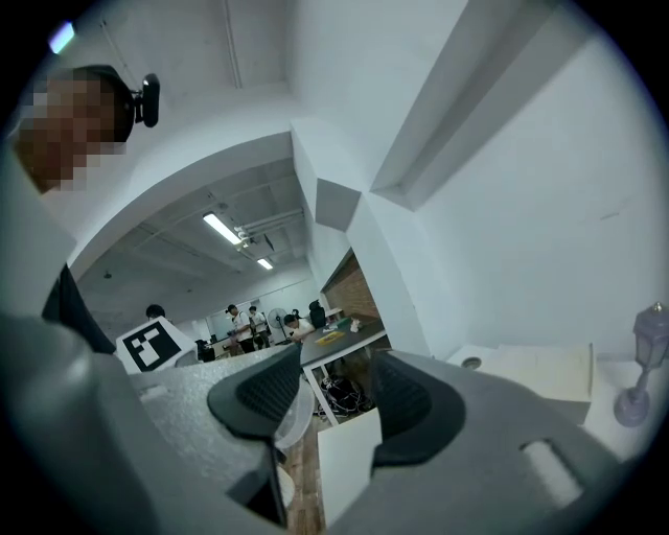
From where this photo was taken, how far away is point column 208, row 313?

440.1 cm

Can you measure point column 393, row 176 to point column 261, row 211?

323.8 cm

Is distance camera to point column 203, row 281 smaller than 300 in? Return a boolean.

True

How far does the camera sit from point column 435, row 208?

52.4 cm

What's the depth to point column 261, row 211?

312.3 cm

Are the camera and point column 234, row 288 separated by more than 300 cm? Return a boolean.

True

